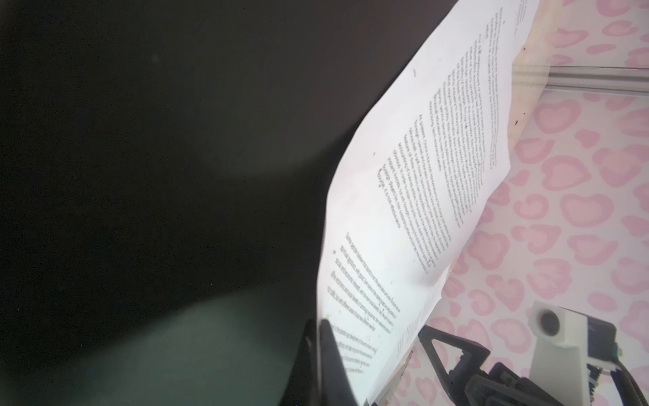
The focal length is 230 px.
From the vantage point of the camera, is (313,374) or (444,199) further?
(444,199)

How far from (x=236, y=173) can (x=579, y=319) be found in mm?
298

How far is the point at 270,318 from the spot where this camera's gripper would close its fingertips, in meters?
0.030

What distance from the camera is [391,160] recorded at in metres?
0.127

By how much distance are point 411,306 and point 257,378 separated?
7.42 inches

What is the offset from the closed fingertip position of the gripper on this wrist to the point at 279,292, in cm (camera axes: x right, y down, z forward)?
(-1.7, -1.0, 1.7)

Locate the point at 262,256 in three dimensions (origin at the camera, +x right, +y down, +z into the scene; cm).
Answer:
(-2.3, 2.1, 9.4)

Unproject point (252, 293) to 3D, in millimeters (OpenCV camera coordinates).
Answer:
(-28, 36, 98)

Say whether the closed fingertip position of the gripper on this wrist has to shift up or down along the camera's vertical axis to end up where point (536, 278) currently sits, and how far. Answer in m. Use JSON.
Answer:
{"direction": "down", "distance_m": 0.109}

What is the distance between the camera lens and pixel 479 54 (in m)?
0.157

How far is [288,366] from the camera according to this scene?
0.482ft

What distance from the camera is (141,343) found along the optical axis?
0.072m

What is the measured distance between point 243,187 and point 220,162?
0.011 m

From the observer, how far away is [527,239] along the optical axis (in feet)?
1.720

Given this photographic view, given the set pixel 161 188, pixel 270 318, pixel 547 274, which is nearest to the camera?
pixel 161 188

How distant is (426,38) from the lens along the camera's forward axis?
112 millimetres

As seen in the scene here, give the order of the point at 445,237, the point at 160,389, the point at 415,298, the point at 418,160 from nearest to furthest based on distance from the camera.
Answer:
the point at 160,389 → the point at 418,160 → the point at 445,237 → the point at 415,298

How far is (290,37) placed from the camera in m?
0.067

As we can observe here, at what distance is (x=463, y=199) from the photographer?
0.227 meters

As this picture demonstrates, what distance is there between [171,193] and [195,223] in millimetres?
11

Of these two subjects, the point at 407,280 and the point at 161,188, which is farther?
the point at 407,280

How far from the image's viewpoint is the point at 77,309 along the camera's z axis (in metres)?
0.057

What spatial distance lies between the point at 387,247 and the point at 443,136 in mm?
83

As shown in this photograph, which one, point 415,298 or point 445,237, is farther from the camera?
point 415,298

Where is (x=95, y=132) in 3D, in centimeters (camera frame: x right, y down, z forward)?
(-4.6, -1.4, 4.7)

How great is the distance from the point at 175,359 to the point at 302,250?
0.062 metres

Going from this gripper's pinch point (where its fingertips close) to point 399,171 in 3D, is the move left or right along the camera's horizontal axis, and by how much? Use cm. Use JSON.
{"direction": "right", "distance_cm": 5.0}
